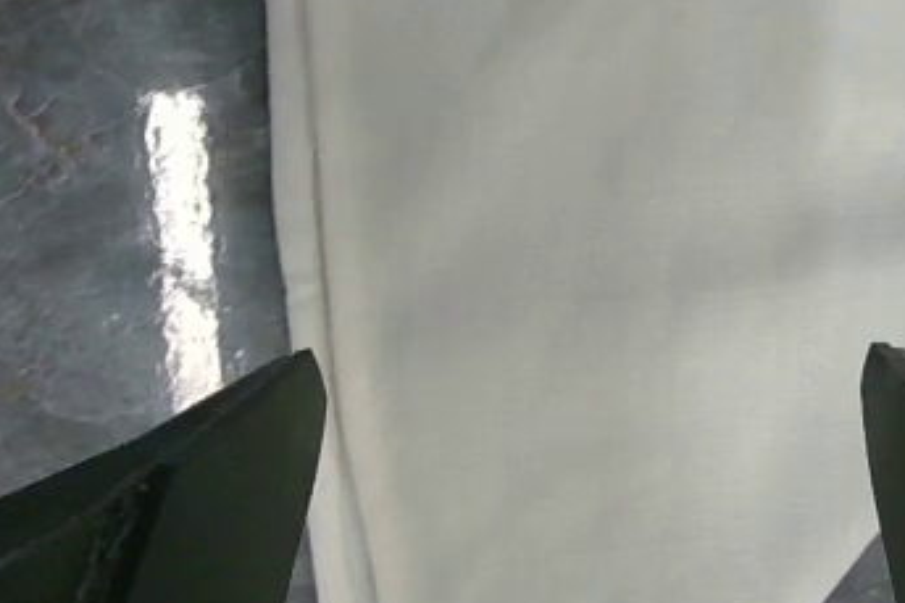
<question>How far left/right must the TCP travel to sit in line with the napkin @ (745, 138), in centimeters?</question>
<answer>4.0 to the right</answer>
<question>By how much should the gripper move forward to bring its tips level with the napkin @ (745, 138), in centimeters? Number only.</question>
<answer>11.5</answer>
